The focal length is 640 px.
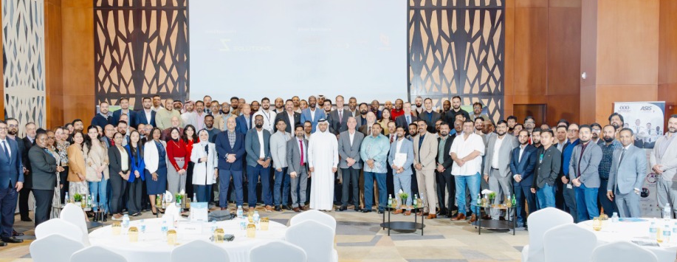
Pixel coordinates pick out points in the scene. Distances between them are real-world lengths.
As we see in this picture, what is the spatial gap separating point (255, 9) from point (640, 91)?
25.0 feet

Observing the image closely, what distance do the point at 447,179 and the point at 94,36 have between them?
834cm

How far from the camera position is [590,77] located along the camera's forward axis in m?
11.9

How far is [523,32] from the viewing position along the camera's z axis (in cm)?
1404

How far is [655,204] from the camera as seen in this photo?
31.8ft

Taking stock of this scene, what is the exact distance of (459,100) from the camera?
1152cm

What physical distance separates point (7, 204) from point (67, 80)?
6.28 m

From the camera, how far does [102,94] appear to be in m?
13.7

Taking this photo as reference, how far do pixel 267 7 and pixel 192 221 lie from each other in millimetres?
8769

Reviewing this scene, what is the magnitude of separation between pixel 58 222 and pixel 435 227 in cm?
571

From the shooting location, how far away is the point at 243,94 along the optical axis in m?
13.7

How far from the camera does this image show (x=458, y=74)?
14.1 metres

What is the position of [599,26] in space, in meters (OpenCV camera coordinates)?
(4.59, -1.83, 11.63)

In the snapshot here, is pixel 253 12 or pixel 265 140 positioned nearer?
pixel 265 140

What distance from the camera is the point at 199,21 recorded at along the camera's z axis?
13665 millimetres

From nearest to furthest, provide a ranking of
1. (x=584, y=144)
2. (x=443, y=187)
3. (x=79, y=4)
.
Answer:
(x=584, y=144)
(x=443, y=187)
(x=79, y=4)

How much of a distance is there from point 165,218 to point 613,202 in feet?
18.7

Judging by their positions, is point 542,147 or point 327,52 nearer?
point 542,147

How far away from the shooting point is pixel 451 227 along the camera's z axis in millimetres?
9206

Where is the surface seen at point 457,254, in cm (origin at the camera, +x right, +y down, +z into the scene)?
(136, 142, 742)

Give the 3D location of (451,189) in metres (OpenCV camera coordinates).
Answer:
(1.73, 0.90, 9.98)

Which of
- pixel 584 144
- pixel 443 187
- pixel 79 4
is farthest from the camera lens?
pixel 79 4

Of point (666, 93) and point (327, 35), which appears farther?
point (327, 35)
